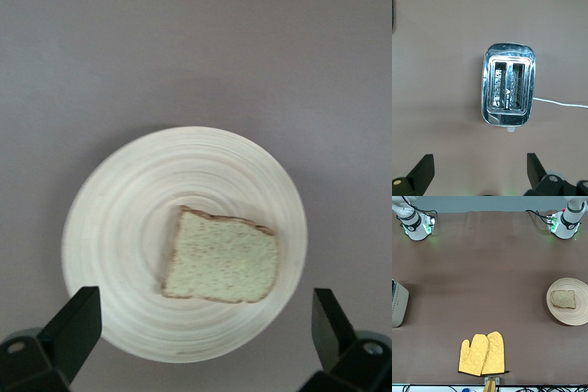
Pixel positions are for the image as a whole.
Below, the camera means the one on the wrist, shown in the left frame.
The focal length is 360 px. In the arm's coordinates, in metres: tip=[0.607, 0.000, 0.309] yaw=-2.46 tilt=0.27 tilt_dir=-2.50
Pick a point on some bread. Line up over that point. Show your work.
Bread: pixel (222, 257)
Going straight down, the gripper lands at: (157, 201)
Error right in the picture ≈ 0.079 m
Error up in the picture ≈ -0.077 m
Picture right, in the arm's axes = (cos(yaw), sin(yaw)) = (cos(-2.46), sin(-2.46)) = (-0.777, -0.630)
Picture up, in the arm's axes = (-sin(yaw), cos(yaw)) = (0.630, -0.777)
Move = error right × picture right + error up × picture up = 0.079 × (-0.777, -0.630) + (-0.077) × (0.630, -0.777) = (-0.110, 0.010) m
Goal = tip + move = (0.607, 0.000) + (-0.110, 0.010) = (0.497, 0.010) m
Length of the move = √((-0.110)² + 0.010²) = 0.110 m
Lined up already (within 0.02 m)? 0.110 ≥ 0.02, so no
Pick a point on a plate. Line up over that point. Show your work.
Plate: pixel (124, 224)
Going straight down, the gripper lands at: (157, 201)
Error right in the picture ≈ -0.041 m
Error up in the picture ≈ -0.027 m
Picture right, in the arm's axes = (cos(yaw), sin(yaw)) = (cos(-2.46), sin(-2.46)) = (-0.777, -0.630)
Picture up, in the arm's axes = (-sin(yaw), cos(yaw)) = (0.630, -0.777)
Move = error right × picture right + error up × picture up = -0.041 × (-0.777, -0.630) + (-0.027) × (0.630, -0.777) = (0.015, 0.047) m
Goal = tip + move = (0.607, 0.000) + (0.015, 0.047) = (0.622, 0.047) m
Length of the move = √(0.015² + 0.047²) = 0.049 m
Lined up already (within 0.02 m)? 0.049 ≥ 0.02, so no
